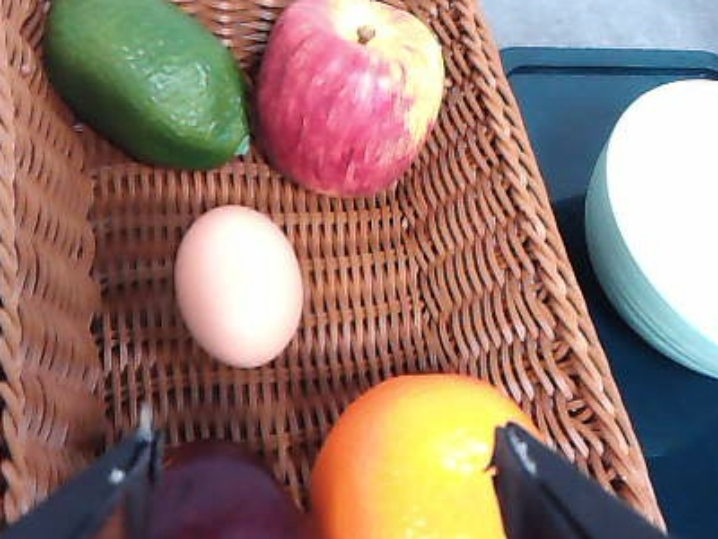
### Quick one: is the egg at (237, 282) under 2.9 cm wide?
Nope.

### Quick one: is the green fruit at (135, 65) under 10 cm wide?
Yep.

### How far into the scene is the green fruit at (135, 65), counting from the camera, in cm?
Roughly 29 cm.

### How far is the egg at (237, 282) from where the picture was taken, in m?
Roughly 0.27 m.

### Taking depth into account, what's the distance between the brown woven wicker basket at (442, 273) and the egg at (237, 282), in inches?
Roughly 4 in.

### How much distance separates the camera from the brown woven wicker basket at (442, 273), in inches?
Roughly 13 in.

